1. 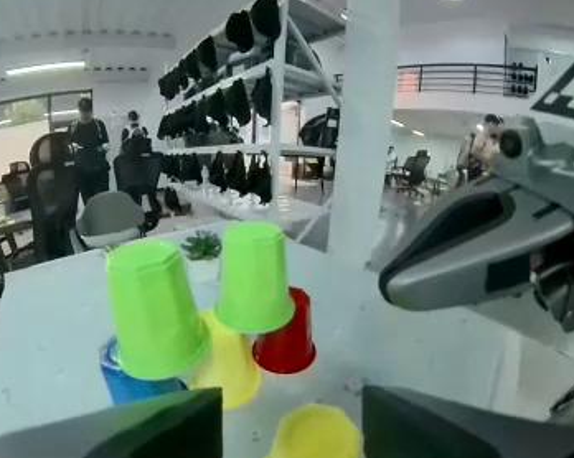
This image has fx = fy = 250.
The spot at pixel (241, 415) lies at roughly 18.2 cm from the camera.
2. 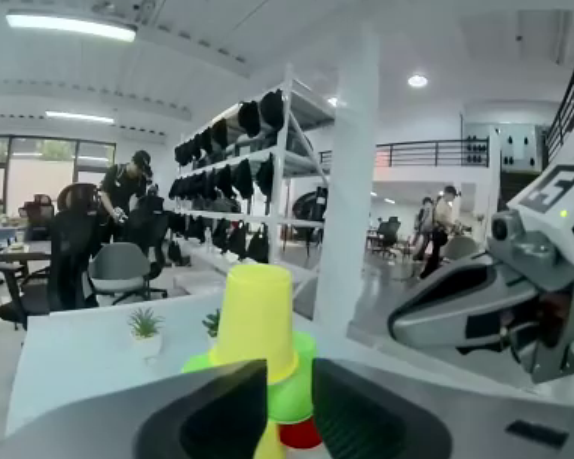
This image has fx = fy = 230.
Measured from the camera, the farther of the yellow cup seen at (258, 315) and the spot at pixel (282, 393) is the spot at pixel (282, 393).
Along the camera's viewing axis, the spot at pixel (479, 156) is 482.4 cm out.
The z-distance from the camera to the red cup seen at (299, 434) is 21.0 cm.
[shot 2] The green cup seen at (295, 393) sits 18.4 cm from the camera.
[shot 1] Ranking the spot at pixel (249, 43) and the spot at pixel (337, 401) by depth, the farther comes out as the spot at pixel (249, 43).
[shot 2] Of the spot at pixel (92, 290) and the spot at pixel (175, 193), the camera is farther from the spot at pixel (175, 193).
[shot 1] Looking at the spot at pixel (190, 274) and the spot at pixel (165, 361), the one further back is the spot at pixel (190, 274).
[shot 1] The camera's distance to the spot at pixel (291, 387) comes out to 21.5 cm.
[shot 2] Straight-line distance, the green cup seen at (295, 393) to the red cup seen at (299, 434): 9.3 cm.
